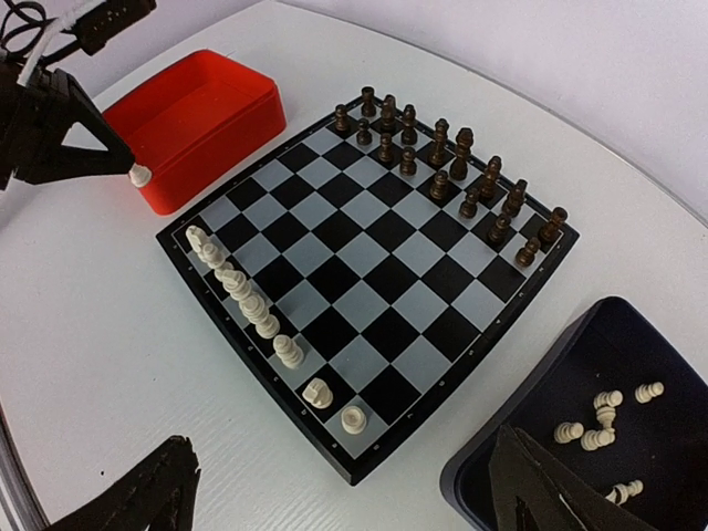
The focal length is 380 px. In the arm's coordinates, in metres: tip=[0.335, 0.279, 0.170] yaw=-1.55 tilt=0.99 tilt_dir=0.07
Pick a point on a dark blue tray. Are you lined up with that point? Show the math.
Dark blue tray: at (611, 349)
Spot straight below the gripper: (362, 464)
Error right in the picture ~ 0.212 m
Error up in the picture ~ 0.067 m
Picture right, in the arm's axes = (cos(yaw), sin(yaw)) = (cos(-1.55), sin(-1.55)) = (0.021, -1.000)
Picture up, in the arm's axes = (-sin(yaw), cos(yaw)) = (1.000, 0.021)
Move = error right * picture right + error up * picture up = 0.212 * (0.021, -1.000) + 0.067 * (1.000, 0.021) = (0.071, -0.211) m
Goal = tip + move = (0.335, 0.279) + (0.071, -0.211) = (0.406, 0.068) m
Length of the move = sqrt(0.071**2 + (-0.211)**2) = 0.223 m
Lined up (within 0.02 m)? 0.223 >= 0.02, so no
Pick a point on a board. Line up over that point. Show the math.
Board: at (394, 293)
Spot straight below the gripper: (362, 464)
Error right in the picture ~ 0.029 m
Error up in the picture ~ 0.124 m
Picture right, in the arm's axes = (cos(yaw), sin(yaw)) = (cos(-1.55), sin(-1.55)) = (0.021, -1.000)
Picture up, in the arm's axes = (-sin(yaw), cos(yaw)) = (1.000, 0.021)
Move = error right * picture right + error up * picture up = 0.029 * (0.021, -1.000) + 0.124 * (1.000, 0.021) = (0.125, -0.026) m
Goal = tip + move = (0.335, 0.279) + (0.125, -0.026) = (0.460, 0.253) m
Length of the move = sqrt(0.125**2 + (-0.026)**2) = 0.128 m
Lined up already (within 0.02 m)? 0.128 >= 0.02, so no
